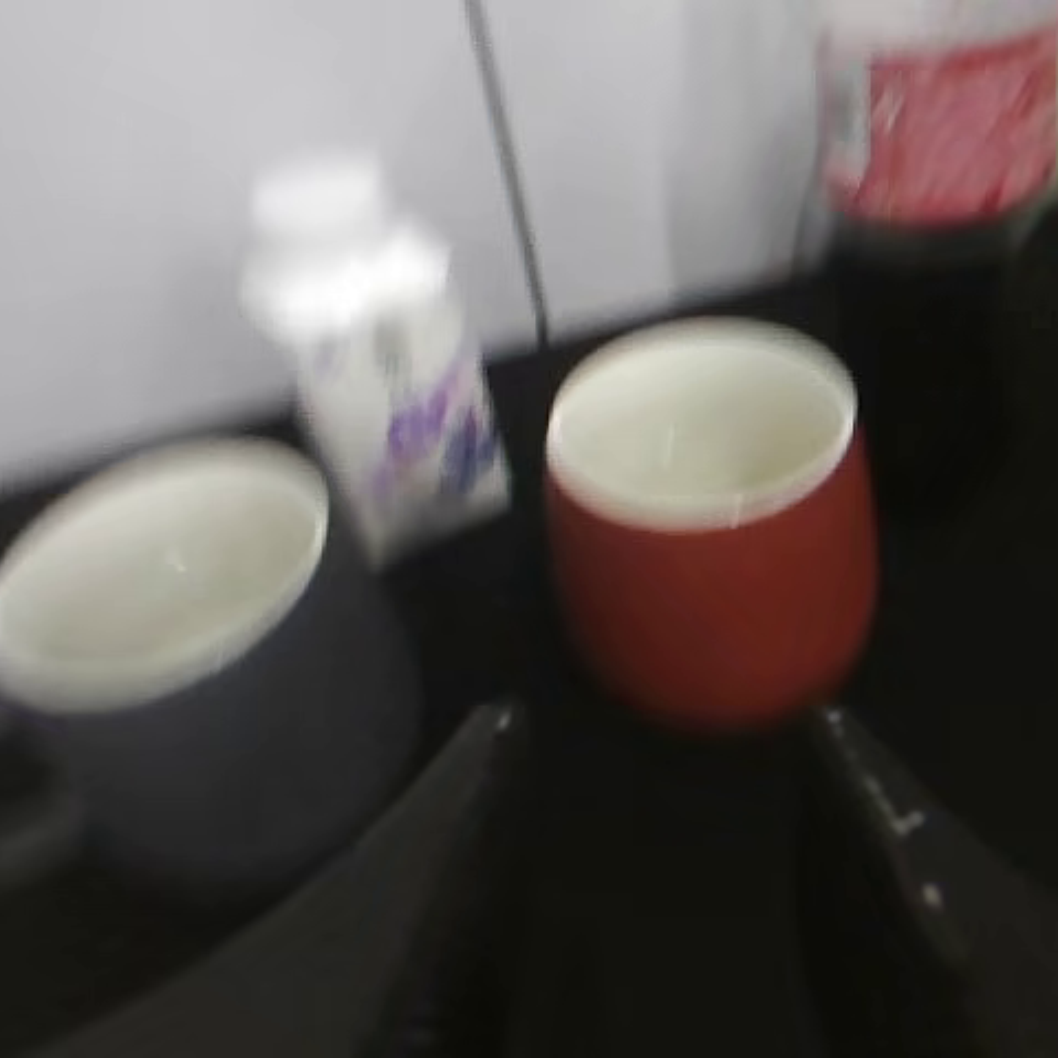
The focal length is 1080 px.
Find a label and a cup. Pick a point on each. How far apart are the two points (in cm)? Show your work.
Label: pixel (957, 122), depth ≈ 25.9 cm
Cup: pixel (713, 534), depth ≈ 24.0 cm
Difference across the image ≈ 11.4 cm
Depth difference = 25.9 - 24.0 = 1.9 cm
Total distance = sqrt(difference across the image^2 + depth difference^2) = sqrt(11.4^2 + 1.9^2) = 11.6 cm
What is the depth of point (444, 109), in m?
0.39
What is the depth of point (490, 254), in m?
0.43
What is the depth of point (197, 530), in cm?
26.6
